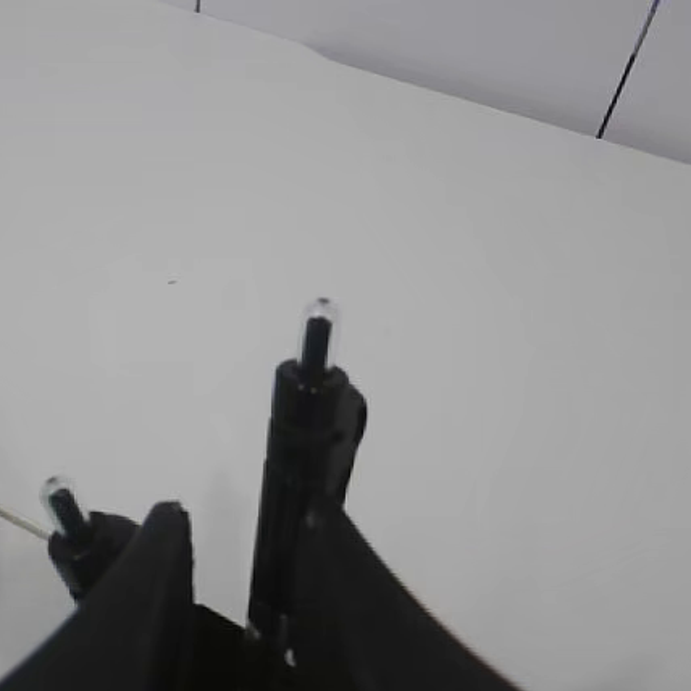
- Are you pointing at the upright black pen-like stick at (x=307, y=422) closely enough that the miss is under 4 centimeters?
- yes
